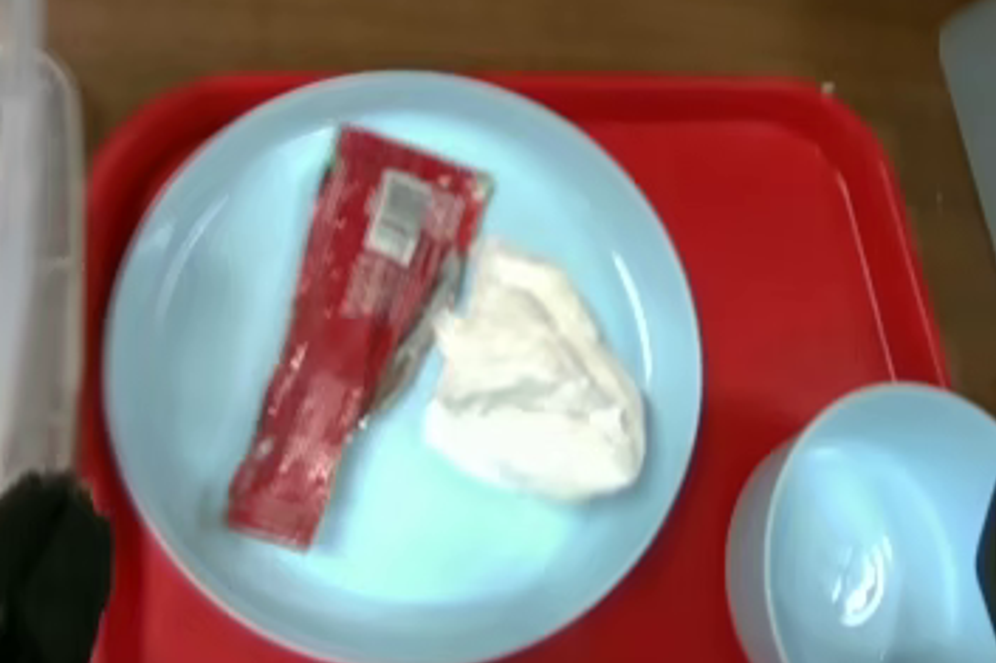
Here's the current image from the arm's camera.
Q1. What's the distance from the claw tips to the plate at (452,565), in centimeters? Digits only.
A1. 20

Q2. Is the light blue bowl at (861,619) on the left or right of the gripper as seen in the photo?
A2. right

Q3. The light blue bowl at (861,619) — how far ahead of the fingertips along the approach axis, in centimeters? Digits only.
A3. 15

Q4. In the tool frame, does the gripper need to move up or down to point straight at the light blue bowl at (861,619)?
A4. down

